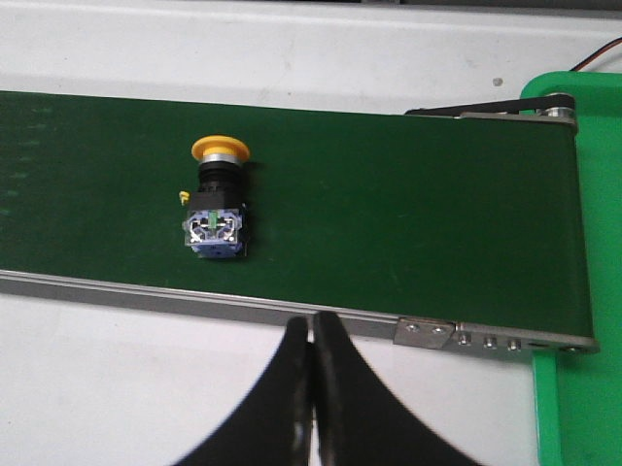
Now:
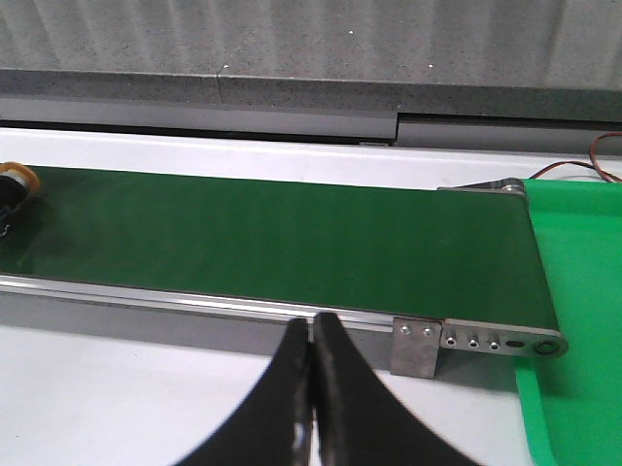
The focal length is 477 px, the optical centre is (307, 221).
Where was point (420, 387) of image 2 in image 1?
[424, 358]
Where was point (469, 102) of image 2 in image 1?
out of view
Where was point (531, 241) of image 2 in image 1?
[574, 200]
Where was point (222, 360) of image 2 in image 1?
[210, 328]
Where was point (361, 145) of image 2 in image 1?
[363, 3]
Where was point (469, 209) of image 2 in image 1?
[501, 149]
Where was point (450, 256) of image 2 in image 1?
[471, 227]
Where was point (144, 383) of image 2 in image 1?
[130, 358]
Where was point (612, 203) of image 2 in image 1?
out of view
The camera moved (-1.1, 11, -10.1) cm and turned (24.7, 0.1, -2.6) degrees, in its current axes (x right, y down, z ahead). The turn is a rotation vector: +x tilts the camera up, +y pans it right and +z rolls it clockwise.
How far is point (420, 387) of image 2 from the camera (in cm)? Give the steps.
In image 1: (424, 358)
Lens distortion: small
With the camera's turn undone = (424, 358) rotated by (-24.7, -0.1, 2.6) degrees = (441, 639)
Disparity in y = 639 - 387 = 252 px
Pixels from centre = 639 - 221 = 418 px
Depth = (focal length * move down - pixels from centre * move ahead) / disparity = (477 * 11 - 418 * (-10.1)) / 252 = (5247 - (-4221.8)) / 252 = 9468.8 / 252 = 37.6 cm
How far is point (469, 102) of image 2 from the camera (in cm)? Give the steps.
In image 1: out of view, so can't triangulate
Depth ≈ 56.8 cm
